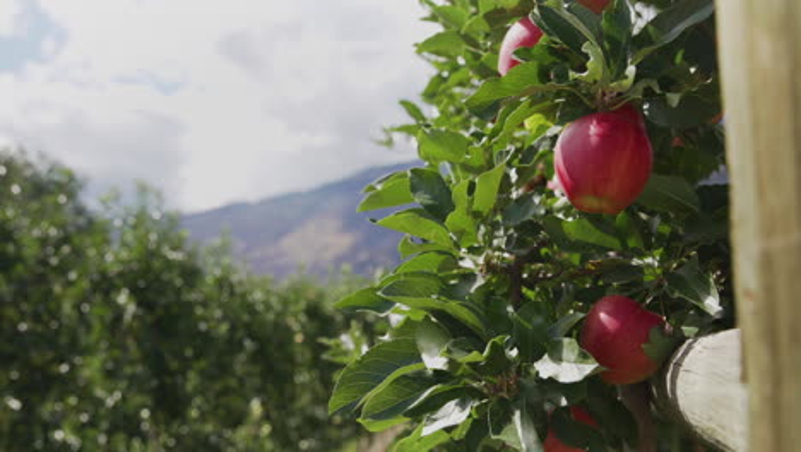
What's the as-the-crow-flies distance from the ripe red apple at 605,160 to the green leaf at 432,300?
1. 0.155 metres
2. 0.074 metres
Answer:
1.
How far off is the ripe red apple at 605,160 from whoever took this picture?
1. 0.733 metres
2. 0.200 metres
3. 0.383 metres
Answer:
1.
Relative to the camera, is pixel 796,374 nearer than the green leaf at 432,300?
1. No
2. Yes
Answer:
2.
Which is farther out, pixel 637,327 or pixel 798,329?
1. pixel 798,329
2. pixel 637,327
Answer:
2.
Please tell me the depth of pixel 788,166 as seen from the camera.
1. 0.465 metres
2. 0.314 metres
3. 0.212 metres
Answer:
1.
